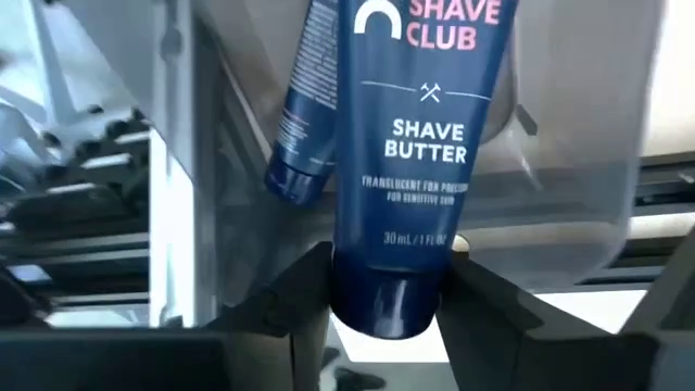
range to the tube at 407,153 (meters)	0.073
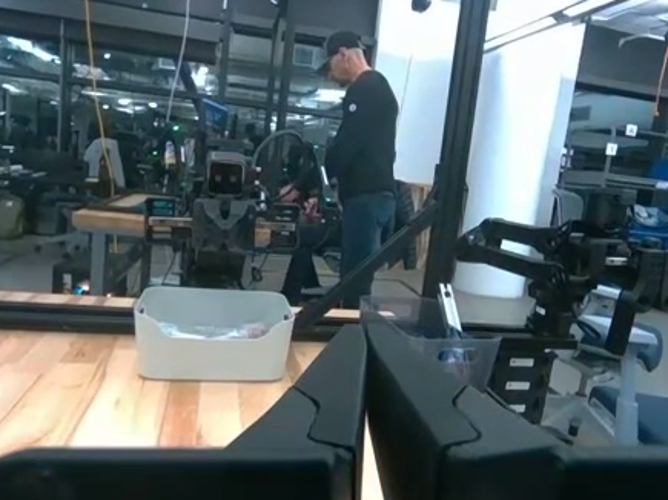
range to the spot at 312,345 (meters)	0.771
